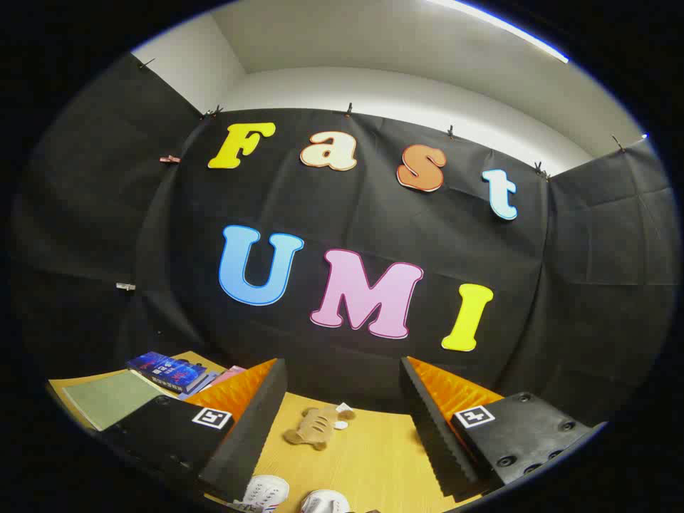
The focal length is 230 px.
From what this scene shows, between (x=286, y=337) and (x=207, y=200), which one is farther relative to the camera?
(x=207, y=200)

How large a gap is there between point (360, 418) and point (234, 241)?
870 millimetres

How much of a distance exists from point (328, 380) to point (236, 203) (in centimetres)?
89.2

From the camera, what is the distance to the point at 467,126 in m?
0.900

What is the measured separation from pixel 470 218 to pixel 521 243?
0.943 feet

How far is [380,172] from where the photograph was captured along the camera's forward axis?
86.3cm

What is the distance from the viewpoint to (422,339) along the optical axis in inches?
30.19

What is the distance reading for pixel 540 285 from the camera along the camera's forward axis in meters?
0.749

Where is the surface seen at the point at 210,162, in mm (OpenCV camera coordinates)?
(-667, -555, 961)

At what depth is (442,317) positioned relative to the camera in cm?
77.6

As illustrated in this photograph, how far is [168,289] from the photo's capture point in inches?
34.02

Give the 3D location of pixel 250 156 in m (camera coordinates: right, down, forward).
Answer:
(-0.426, -0.536, 0.937)

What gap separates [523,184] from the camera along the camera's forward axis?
0.828 metres

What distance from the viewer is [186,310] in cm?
84.8

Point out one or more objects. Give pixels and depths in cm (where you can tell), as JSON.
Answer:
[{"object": "green mat", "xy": [106, 399]}, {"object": "blue book", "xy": [167, 370], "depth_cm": 49.2}, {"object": "small brown plush toy", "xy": [315, 427], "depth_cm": 43.8}, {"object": "wooden desk", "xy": [377, 455]}]

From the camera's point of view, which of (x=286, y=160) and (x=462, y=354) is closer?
(x=462, y=354)

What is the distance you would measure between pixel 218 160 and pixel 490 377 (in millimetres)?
1710
